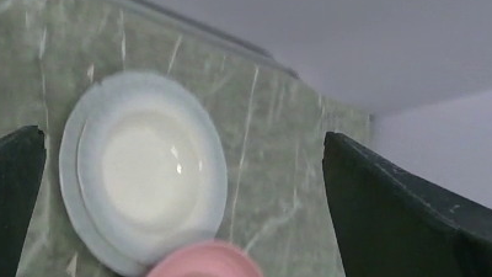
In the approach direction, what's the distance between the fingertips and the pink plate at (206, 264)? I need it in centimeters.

8.4 centimetres

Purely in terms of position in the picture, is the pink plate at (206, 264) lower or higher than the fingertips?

lower

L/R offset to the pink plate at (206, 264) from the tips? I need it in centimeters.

right: 0.8 centimetres

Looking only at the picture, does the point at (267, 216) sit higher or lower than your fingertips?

lower

